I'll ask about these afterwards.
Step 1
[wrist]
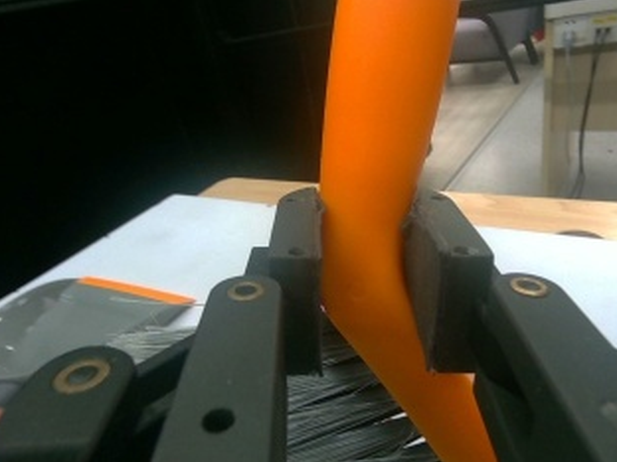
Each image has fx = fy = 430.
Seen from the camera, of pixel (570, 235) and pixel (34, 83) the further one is pixel (34, 83).
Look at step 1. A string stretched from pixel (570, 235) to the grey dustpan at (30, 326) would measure 0.53 metres.
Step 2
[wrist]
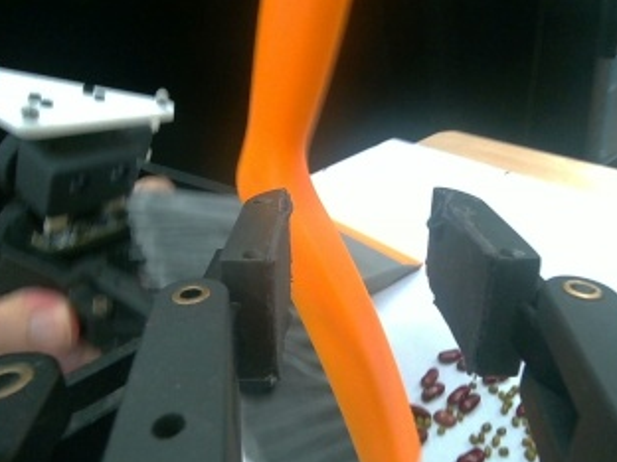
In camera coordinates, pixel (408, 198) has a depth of 0.48 metres.
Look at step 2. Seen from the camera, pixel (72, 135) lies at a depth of 0.17 metres.
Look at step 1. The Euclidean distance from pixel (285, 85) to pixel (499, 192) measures 1.00 metres.
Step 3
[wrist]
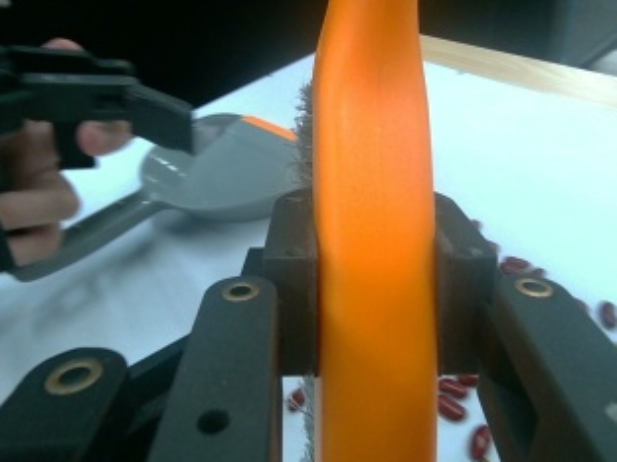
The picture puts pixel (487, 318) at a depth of 0.07 metres.
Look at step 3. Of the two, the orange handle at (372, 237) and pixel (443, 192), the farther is pixel (443, 192).
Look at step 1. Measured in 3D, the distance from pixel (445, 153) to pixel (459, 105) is 0.89 metres.
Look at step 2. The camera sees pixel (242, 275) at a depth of 0.07 metres.
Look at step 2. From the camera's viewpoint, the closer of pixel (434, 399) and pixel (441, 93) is pixel (434, 399).
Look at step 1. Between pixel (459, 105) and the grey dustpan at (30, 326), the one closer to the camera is the grey dustpan at (30, 326).
